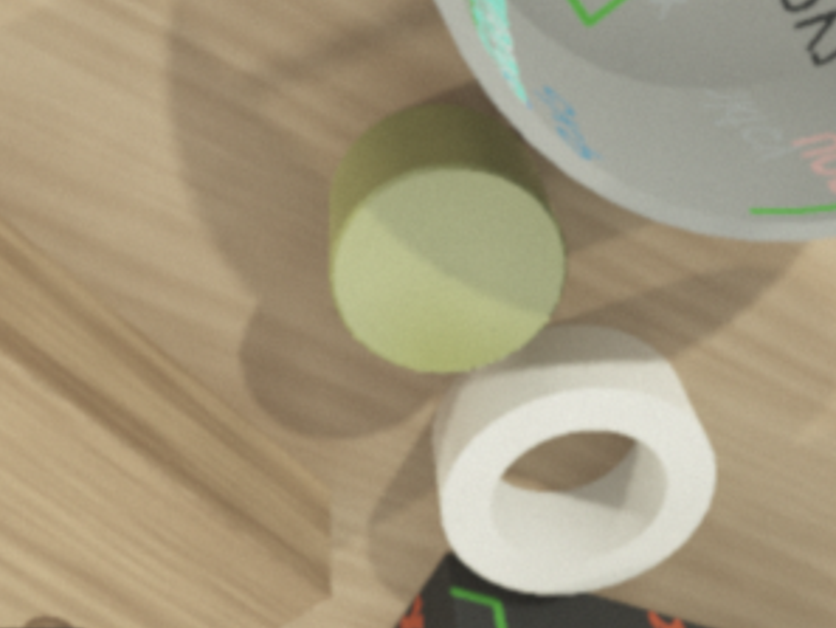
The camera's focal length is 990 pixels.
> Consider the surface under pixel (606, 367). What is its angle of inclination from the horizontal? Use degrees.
about 90°
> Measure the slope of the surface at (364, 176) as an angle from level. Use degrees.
about 90°
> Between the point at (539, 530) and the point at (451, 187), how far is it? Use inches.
about 3.2 in
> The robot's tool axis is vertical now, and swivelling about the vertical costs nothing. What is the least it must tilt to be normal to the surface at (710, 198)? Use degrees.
about 87°
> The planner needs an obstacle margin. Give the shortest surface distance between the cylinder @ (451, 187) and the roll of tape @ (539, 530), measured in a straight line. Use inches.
about 0.5 in
